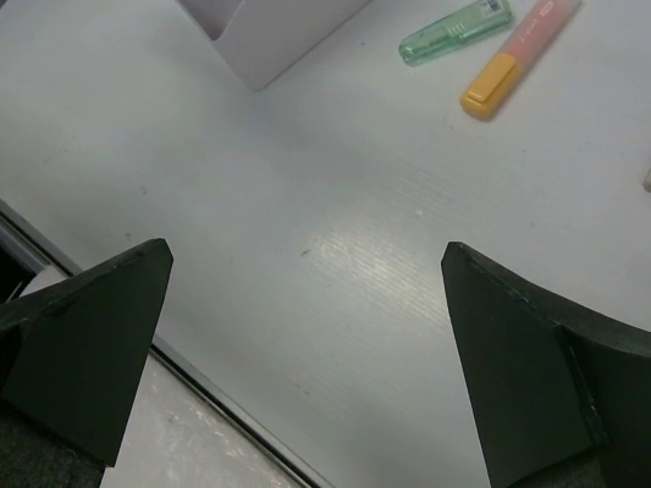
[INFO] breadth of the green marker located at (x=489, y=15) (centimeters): 3
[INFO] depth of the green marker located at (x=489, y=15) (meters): 0.35
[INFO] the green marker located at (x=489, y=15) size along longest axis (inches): 3
